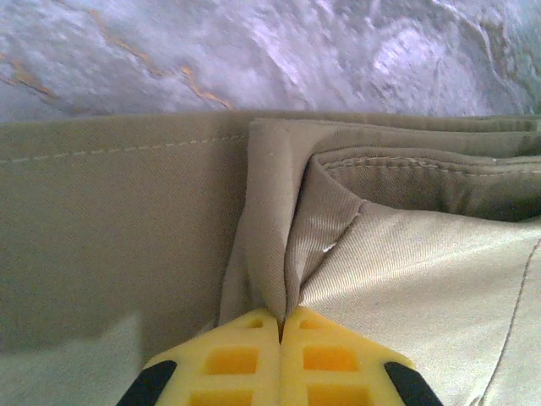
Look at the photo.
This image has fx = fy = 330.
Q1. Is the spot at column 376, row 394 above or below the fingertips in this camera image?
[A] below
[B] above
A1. A

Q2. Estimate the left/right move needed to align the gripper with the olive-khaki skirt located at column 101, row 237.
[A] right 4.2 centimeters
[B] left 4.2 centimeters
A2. B

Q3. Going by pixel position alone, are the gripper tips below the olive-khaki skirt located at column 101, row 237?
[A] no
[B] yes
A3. B

